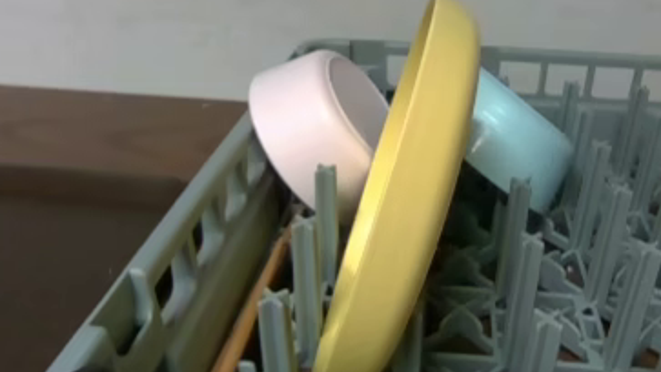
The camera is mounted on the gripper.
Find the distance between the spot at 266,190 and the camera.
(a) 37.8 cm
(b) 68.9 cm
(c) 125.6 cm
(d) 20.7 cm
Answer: (a) 37.8 cm
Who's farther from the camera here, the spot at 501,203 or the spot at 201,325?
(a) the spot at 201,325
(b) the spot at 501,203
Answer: (b) the spot at 501,203
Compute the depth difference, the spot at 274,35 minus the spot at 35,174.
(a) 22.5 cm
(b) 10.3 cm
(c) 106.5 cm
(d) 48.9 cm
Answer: (b) 10.3 cm
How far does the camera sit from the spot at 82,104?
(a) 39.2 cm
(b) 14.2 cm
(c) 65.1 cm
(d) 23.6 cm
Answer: (c) 65.1 cm
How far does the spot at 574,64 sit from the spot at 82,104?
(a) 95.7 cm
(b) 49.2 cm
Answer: (b) 49.2 cm
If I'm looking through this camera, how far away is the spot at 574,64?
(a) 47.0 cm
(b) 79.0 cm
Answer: (a) 47.0 cm
